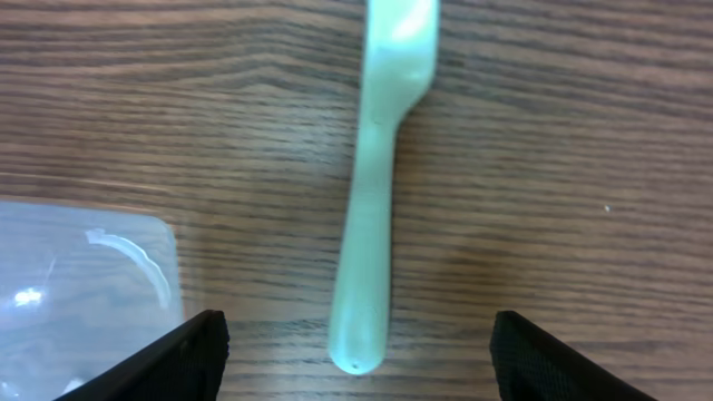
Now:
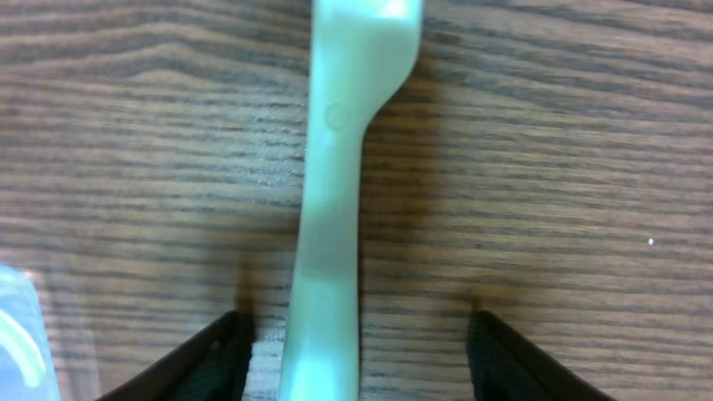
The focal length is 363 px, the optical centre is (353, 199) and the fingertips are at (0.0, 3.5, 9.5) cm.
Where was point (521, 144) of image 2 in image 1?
[508, 135]
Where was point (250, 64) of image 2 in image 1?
[320, 80]
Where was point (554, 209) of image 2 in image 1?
[533, 183]
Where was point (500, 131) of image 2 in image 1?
[493, 127]
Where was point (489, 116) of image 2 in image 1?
[485, 116]
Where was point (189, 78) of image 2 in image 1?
[279, 89]
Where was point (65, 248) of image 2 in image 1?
[188, 207]
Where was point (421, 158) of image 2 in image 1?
[436, 145]
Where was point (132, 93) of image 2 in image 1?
[239, 99]
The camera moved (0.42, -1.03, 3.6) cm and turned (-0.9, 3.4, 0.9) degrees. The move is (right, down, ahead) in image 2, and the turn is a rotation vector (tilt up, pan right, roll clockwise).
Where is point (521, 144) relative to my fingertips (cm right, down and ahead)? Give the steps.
Same point in image 1: (508, 135)
Lens distortion: small
Corrected for the turn = (508, 135) rotated by (0.9, -3.4, -0.9) degrees = (483, 128)
Parallax in x = 483 - 521 = -38 px
Pixels from centre = 483 - 353 = 130 px
Depth = (focal length · move right - pixels from centre · move ahead) / parallax = (363 · 0.42 - 130 · 3.6) / (-38) = (152.46 - 468) / (-38) = -315.54 / (-38) = 8.3 cm
Right of the camera = (x - centre x) · depth / focal length = (521 - 353) · 8.3 / 363 = 3.8 cm
Down from the camera = (y - centre y) · depth / focal length = (144 - 199) · 8.3 / 363 = -1.3 cm
Offset = (right, down, depth) - fingertips = (3.8, -1.3, 8.3) - (0.0, 3.5, 9.5) = (3.8, -4.8, -1.2) cm
Would the fingertips close on that exact spot? no
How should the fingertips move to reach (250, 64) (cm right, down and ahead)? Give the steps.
Same point in image 1: (320, 80)
Lens distortion: small
Corrected for the turn = (320, 80) rotated by (0.9, -3.4, -0.9) degrees = (296, 73)
Parallax in x = 296 - 250 = 46 px
Pixels from centre = 296 - 353 = -57 px
Depth = (focal length · move right - pixels from centre · move ahead) / parallax = (363 · 0.42 - (-57) · 3.6) / 46 = (152.46 - (-205.2)) / 46 = 357.66 / 46 = 7.8 cm
Right of the camera = (x - centre x) · depth / focal length = (250 - 353) · 7.8 / 363 = -2.2 cm
Down from the camera = (y - centre y) · depth / focal length = (64 - 199) · 7.8 / 363 = -2.9 cm
Offset = (right, down, depth) - fingertips = (-2.2, -2.9, 7.8) - (0.0, 3.5, 9.5) = (-2.2, -6.4, -1.7) cm
Would the fingertips close on that exact spot? no
